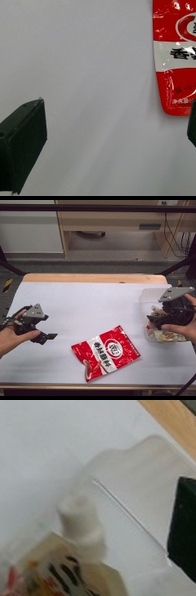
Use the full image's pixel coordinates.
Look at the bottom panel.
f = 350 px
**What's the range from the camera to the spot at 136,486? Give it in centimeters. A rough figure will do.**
36 cm

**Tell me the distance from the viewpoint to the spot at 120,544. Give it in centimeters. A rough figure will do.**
36 cm

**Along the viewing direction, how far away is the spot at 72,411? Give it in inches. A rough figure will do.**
15 in

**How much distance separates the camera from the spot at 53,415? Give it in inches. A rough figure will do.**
15 in

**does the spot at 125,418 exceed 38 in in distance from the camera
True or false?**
False

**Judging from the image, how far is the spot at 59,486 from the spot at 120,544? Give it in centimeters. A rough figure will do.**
8 cm

